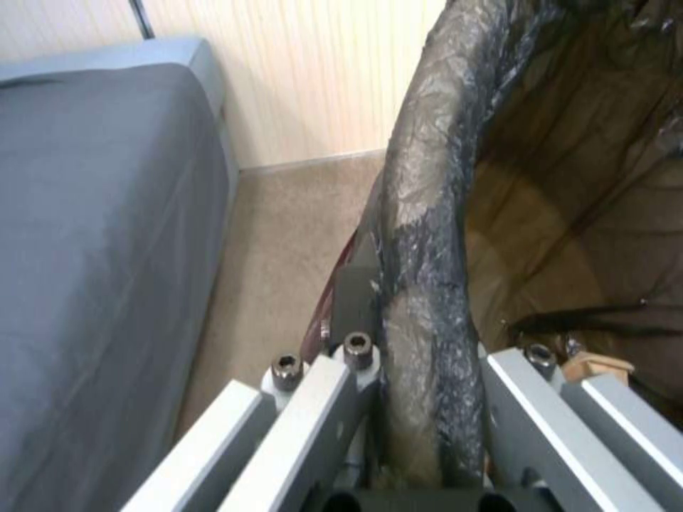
Of the two, the spot at (107,35) and the spot at (119,95), which one is farther back?

the spot at (107,35)

Between the spot at (53,168) and the spot at (266,119), how far is it? (in m) Round it.

0.46 m

The spot at (629,292) is how far from the camera? (in m) Round it.

0.21 m

